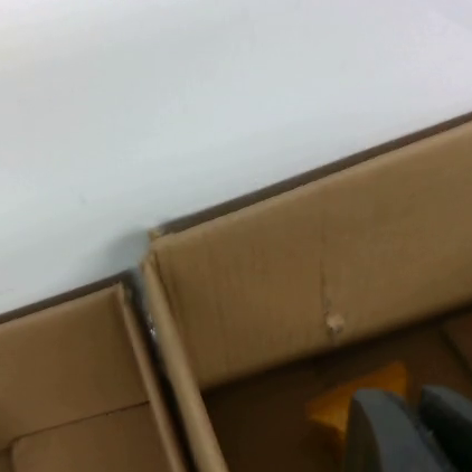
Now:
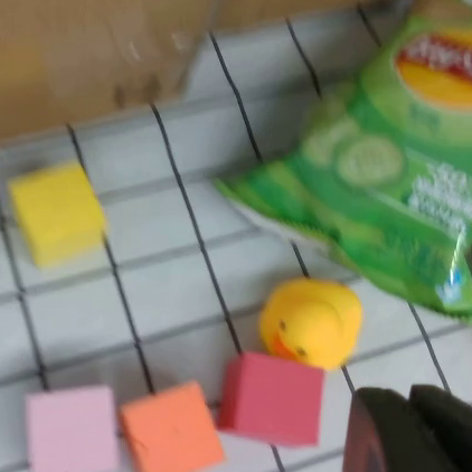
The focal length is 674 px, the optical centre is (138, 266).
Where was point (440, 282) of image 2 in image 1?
out of view
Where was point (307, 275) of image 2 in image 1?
out of view
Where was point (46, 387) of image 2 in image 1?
out of view
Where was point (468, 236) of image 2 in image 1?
out of view
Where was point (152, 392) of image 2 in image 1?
out of view
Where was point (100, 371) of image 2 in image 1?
out of view
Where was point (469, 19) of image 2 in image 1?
out of view
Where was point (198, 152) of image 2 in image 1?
out of view
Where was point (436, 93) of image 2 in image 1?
out of view
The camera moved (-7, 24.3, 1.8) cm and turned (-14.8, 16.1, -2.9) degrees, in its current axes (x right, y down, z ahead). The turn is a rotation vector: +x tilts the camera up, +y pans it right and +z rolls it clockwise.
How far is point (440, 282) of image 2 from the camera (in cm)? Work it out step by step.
Same point in image 1: out of view, so can't triangulate
Estimated depth ≈ 32.1 cm
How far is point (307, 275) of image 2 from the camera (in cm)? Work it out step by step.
Same point in image 1: out of view, so can't triangulate
Estimated depth ≈ 37.5 cm
